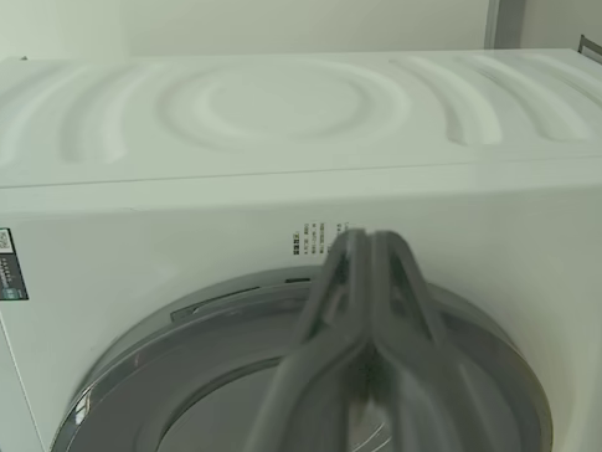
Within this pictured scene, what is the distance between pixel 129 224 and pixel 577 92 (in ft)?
1.708

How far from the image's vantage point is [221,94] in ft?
2.096

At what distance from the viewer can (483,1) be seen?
37.68 inches

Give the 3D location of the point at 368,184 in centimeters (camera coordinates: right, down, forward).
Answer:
(5.2, -3.3, 47.4)

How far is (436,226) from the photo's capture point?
46.6 centimetres

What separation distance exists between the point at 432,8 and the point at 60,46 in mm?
584

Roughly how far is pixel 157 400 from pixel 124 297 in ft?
0.333

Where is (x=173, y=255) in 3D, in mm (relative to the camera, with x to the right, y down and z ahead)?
(-95, 21, 465)

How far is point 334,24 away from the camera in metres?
0.958

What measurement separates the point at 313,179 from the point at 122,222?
145 mm

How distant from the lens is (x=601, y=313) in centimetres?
52.0

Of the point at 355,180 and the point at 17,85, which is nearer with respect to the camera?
the point at 355,180

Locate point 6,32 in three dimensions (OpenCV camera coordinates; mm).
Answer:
(-443, -292, 933)

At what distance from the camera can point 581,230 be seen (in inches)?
18.73

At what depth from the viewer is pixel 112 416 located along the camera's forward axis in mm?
518

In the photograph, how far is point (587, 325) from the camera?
52.4 centimetres

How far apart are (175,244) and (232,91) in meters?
0.251

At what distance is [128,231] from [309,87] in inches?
11.82

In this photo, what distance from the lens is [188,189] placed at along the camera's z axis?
1.527ft
